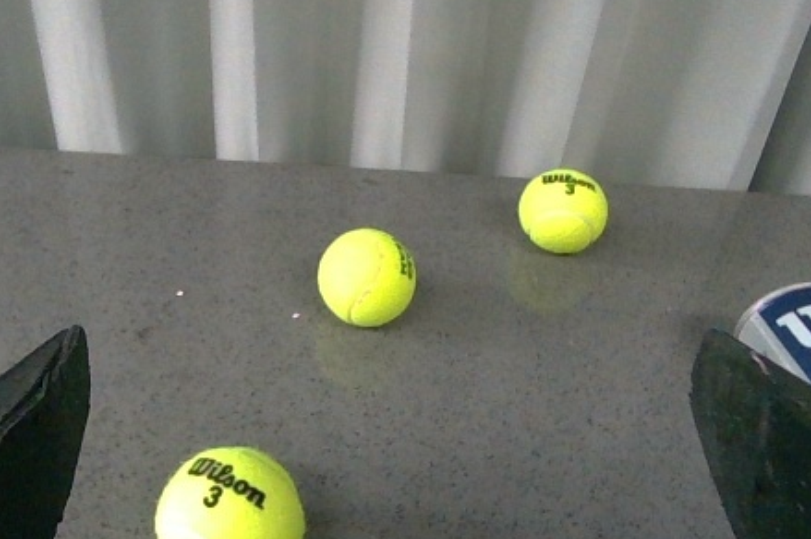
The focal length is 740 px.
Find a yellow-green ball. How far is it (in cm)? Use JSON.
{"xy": [562, 203], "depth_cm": 57.4}
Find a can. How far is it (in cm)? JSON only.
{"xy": [808, 327], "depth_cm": 36.9}
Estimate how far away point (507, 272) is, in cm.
58.2
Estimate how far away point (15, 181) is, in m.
0.655
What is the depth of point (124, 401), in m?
0.441
